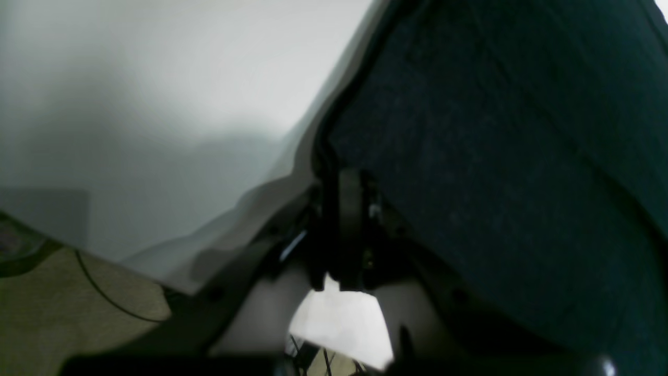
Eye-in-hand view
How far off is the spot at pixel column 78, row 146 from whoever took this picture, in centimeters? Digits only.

9.4

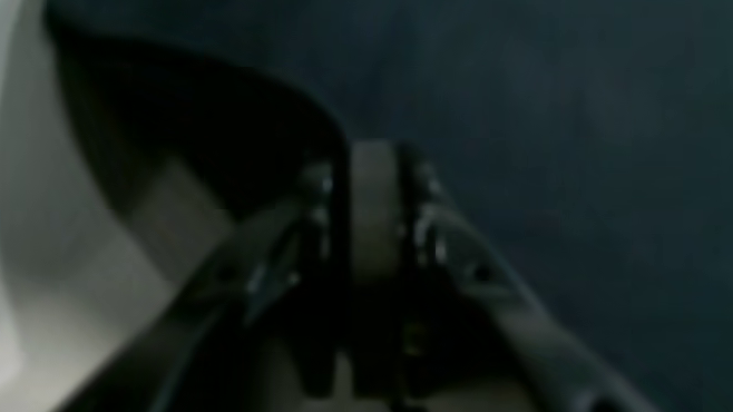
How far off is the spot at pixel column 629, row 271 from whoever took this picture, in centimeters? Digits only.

27.3

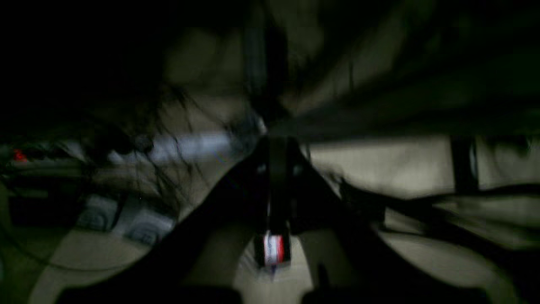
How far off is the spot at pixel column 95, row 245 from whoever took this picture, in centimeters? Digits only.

56.5

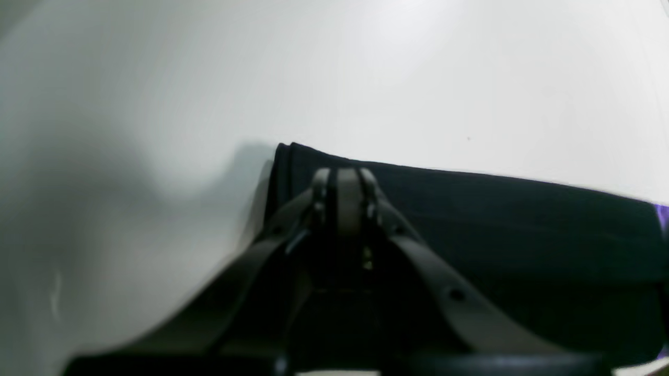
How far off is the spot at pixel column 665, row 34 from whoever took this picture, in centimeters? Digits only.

35.6

